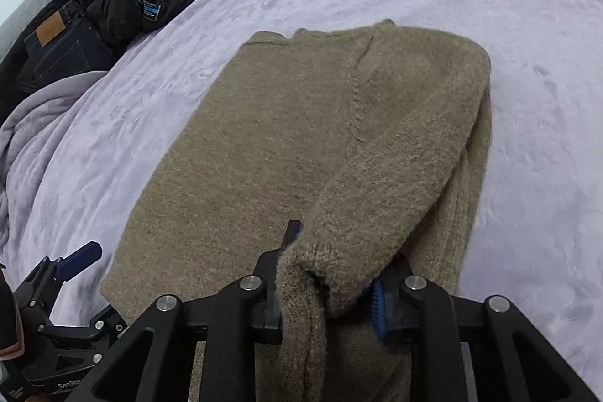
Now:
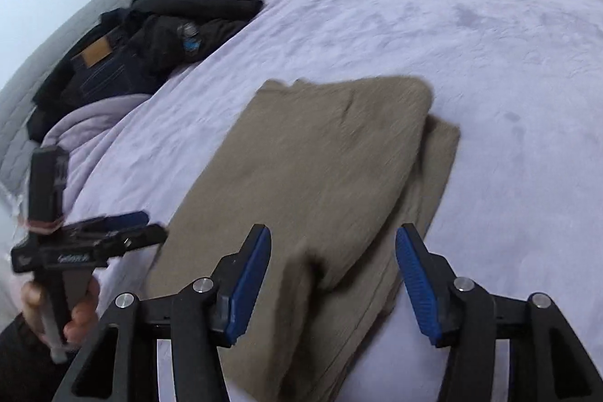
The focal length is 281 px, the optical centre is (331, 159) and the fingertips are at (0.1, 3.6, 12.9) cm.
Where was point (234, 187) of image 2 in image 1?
[220, 157]
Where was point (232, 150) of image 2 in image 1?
[214, 113]
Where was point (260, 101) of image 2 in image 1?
[250, 54]
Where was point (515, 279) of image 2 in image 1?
[580, 239]
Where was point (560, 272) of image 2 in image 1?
out of view
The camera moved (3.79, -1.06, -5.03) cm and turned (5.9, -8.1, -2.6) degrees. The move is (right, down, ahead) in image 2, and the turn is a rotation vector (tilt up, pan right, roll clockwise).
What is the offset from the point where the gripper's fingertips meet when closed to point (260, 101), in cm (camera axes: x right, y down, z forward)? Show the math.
Same point in image 1: (250, 54)
Lens distortion: too large to triangulate
Depth ≈ 31.8 cm
Right of the camera ≈ -8.4 cm
Down from the camera ≈ -6.9 cm
Offset = (right, down, depth) − fingertips = (-8.4, -6.9, 31.8) − (0.1, 3.6, 12.9) = (-8.5, -10.5, 18.9) cm
Between the fingers? no
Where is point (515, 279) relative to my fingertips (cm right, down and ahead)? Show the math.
Same point in image 1: (580, 239)
Lens distortion: too large to triangulate
Depth ≈ 12.6 cm
Right of the camera ≈ 10.6 cm
Down from the camera ≈ 6.9 cm
Offset = (right, down, depth) − fingertips = (10.6, 6.9, 12.6) − (0.1, 3.6, 12.9) = (10.5, 3.3, -0.3) cm
Between the fingers? no
